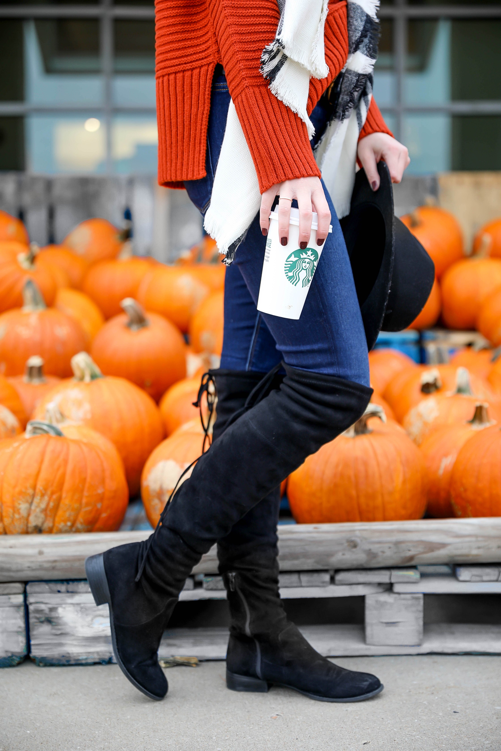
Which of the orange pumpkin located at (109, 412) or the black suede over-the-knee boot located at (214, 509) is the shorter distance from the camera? It looks like the black suede over-the-knee boot is nearer.
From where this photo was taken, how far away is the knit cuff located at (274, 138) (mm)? The depth is 1509 millimetres.
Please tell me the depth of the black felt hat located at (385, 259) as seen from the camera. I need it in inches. Somewhere near 65.7 inches.
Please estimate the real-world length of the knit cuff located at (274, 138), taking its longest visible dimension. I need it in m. It's 0.140 metres long.
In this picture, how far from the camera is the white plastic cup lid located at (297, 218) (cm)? Close to 150.4 centimetres.
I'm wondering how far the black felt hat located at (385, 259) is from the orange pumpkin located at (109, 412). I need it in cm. They're about 105.8 centimetres apart.
